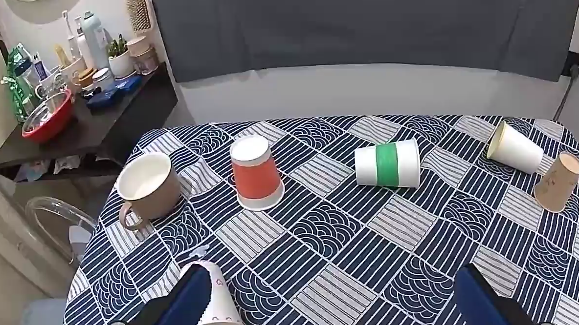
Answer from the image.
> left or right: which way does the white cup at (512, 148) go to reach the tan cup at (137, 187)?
left
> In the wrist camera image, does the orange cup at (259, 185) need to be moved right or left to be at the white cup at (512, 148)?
right
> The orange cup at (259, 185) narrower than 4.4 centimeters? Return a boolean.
false
